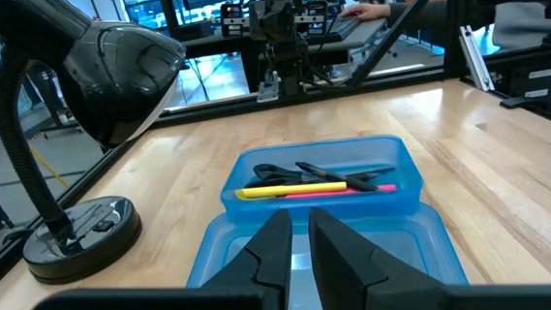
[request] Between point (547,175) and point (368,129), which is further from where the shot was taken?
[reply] Given point (368,129) and point (547,175), the farther one from the lens is point (368,129).
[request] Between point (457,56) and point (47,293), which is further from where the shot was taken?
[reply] Given point (47,293) and point (457,56), the farther one from the lens is point (457,56).
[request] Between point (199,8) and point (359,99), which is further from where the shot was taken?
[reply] Given point (359,99) and point (199,8), the farther one from the lens is point (199,8).
